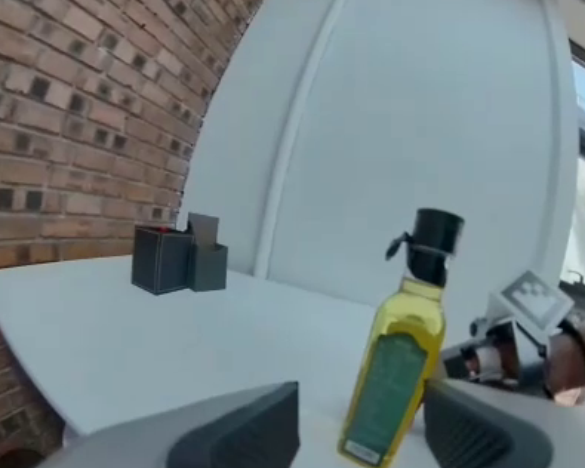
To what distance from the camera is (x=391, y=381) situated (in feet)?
0.335

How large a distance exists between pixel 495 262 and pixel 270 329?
643 millimetres

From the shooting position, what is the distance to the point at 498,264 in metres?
0.472

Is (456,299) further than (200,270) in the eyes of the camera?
Yes

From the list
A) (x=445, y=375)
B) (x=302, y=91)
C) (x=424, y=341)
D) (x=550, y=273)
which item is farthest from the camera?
(x=302, y=91)

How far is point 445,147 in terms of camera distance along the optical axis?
0.554 m

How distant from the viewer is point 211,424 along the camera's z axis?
0.050 m

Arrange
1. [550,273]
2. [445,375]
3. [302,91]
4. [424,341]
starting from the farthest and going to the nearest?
1. [302,91]
2. [550,273]
3. [445,375]
4. [424,341]

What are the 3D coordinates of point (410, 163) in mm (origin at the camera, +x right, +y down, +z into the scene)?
(331, -217, 586)

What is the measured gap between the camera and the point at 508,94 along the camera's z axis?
1.571ft

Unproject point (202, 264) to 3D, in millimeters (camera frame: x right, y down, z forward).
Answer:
(-188, 58, 464)

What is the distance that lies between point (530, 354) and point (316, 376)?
23.0 cm

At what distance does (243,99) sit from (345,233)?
0.595 meters

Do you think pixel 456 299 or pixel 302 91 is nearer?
pixel 456 299

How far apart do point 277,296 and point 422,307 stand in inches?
18.19

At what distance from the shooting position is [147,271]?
15.71 inches

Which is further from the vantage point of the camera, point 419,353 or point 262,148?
point 262,148

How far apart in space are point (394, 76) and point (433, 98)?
0.144m

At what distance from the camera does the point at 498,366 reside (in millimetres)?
113

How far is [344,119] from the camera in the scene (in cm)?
65.9

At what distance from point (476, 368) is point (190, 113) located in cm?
98.1

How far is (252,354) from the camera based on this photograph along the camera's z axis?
0.889 ft

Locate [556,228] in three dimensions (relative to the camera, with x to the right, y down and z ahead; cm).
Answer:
(74.3, -5.6, 37.0)
